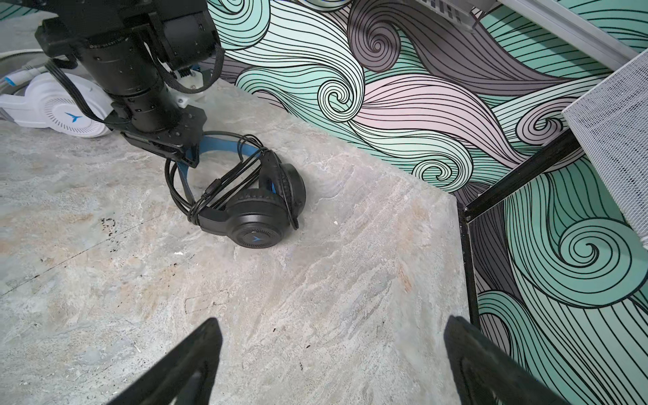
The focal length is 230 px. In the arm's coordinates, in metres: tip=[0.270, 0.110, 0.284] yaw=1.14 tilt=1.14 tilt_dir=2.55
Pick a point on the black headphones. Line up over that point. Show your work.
Black headphones: pixel (253, 217)
Going straight down, the gripper lands at: (262, 368)
Gap right in the image ≈ -0.049 m
Gap up in the image ≈ 0.156 m
Image right, in the arm's axes = (cos(yaw), sin(yaw)) = (cos(1.14), sin(1.14)) = (0.418, 0.909)
Image up, in the arm's axes = (-sin(yaw), cos(yaw)) = (-0.909, 0.418)
Move = gap right × image right + gap up × image up = -0.049 × (0.418, 0.909) + 0.156 × (-0.909, 0.418) = (-0.162, 0.021) m
Target = tip + move = (0.270, 0.110) + (-0.162, 0.021) = (0.108, 0.131) m
Length of the move = √((-0.162)² + 0.021²) = 0.163 m
Lined up before moving (within 0.02 m)? 0.163 ≥ 0.02, so no
